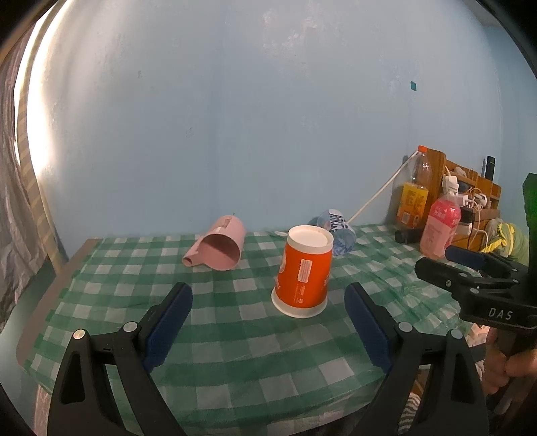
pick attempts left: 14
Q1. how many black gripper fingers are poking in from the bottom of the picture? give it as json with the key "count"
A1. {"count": 2}

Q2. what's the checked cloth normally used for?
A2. covering a table

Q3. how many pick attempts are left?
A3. 14 attempts

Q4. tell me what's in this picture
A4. a black gripper reaches toward an orange and white cup-like object on a green checked cloth, with a pinkish cup lying on its side and some bottles further back.

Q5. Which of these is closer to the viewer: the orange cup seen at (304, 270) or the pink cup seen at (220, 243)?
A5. orange cup

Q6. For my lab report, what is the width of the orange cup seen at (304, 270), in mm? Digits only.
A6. 65

